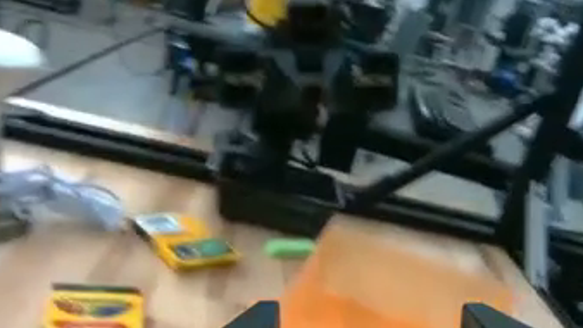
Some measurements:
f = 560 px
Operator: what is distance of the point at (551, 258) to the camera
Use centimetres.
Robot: 82.3
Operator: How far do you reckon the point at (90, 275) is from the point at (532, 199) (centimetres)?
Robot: 60.1
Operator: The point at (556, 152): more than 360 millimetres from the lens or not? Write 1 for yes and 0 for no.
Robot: 1
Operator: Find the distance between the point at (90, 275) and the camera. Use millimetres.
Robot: 489
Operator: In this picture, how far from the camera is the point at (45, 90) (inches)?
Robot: 97.6
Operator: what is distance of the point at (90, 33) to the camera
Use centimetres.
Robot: 329.5
